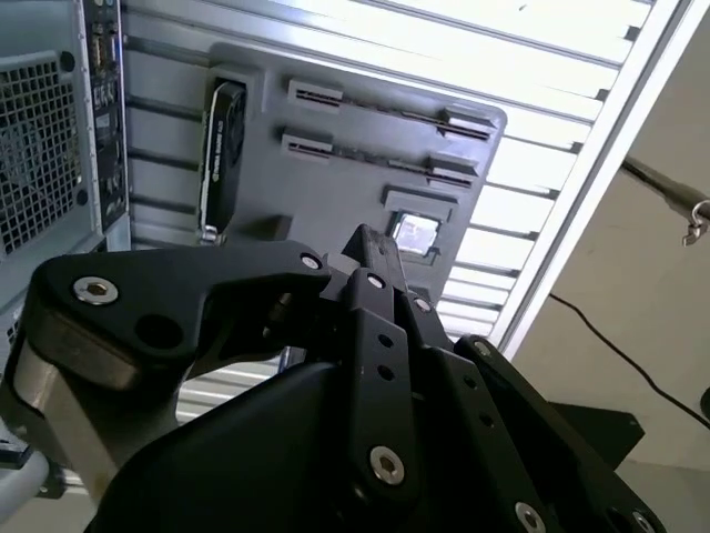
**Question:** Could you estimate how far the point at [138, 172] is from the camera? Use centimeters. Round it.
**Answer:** Around 35 centimeters.

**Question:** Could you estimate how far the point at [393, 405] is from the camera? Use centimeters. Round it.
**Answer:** Around 7 centimeters.

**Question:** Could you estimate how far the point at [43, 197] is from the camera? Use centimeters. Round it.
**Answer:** Around 24 centimeters.

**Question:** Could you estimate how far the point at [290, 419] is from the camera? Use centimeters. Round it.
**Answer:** Around 7 centimeters.

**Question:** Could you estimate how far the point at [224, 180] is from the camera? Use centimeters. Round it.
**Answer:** Around 27 centimeters.

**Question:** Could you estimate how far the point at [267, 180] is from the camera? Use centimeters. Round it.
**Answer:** Around 34 centimeters.

